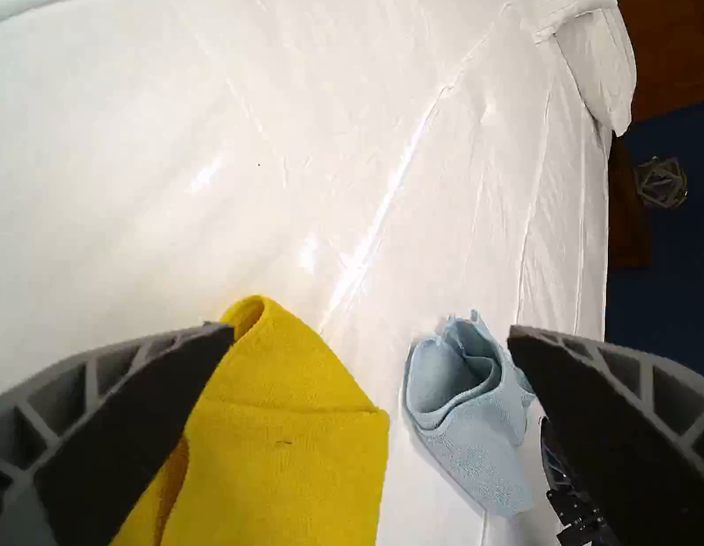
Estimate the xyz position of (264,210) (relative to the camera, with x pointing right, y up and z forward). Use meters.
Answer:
(-0.047, 0.032, 0.228)

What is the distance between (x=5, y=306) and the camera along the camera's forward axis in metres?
0.134

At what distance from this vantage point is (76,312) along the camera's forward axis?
0.152 meters

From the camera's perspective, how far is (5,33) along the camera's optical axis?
136 millimetres

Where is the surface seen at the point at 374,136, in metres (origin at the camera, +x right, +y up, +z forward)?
(0.018, 0.110, 0.342)

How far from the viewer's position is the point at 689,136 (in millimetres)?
1634

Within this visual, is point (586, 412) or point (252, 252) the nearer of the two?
point (586, 412)

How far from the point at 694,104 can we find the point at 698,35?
337 mm

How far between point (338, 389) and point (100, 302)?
0.120 m

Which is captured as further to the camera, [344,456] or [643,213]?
[643,213]

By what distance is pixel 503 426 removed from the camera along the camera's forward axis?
38.0cm

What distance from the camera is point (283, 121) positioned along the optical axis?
25.3cm

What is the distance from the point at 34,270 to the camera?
0.467 ft

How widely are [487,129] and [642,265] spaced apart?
5.278 feet

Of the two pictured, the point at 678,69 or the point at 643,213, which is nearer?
the point at 678,69

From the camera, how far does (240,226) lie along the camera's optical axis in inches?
8.41

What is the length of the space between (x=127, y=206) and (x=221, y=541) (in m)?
0.135

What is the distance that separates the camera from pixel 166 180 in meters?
0.186

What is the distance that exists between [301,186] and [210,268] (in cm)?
8.3

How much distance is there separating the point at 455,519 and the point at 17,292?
320mm

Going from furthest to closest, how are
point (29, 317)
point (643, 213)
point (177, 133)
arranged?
point (643, 213), point (177, 133), point (29, 317)

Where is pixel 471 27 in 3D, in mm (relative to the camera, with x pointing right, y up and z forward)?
(184, 374, 604)

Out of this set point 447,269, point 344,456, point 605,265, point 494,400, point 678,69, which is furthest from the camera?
point 678,69
